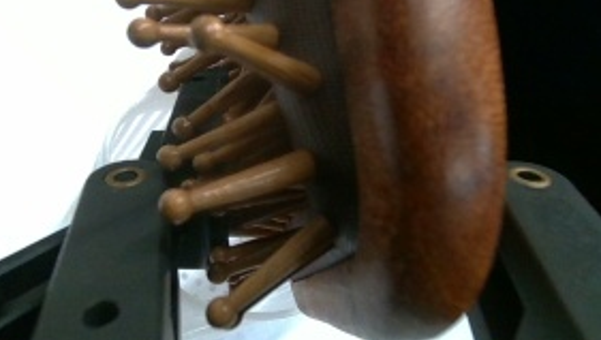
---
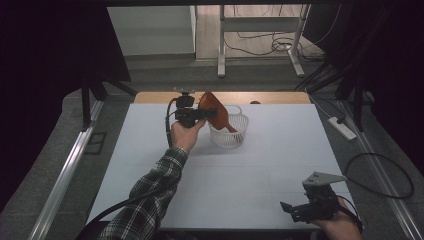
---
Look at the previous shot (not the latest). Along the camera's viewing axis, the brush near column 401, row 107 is 2.2 inches out.
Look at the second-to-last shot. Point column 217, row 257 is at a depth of 3.6 inches.
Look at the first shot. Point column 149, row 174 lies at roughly 3.3 inches from the camera.
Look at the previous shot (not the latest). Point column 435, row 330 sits 2.6 inches from the camera.
